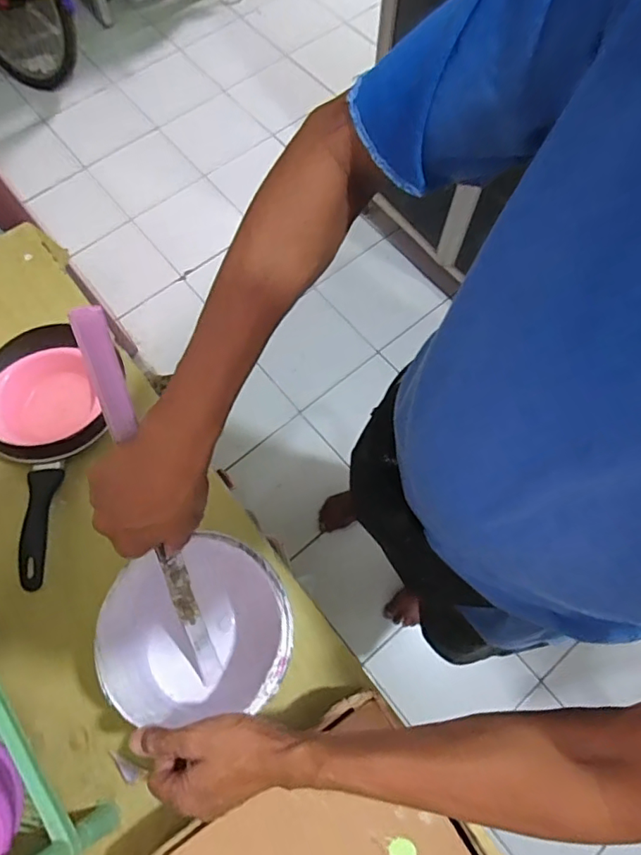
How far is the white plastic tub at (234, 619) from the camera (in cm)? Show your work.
Edges: (96, 629), (293, 629)
Real span ≈ 19.0 cm
Apparent span = 293 - 96 = 197 px
Focal length ≈ 510 px
Depth = focal length * real span / apparent span = 510 * 19.0 / 197 = 49.2 cm
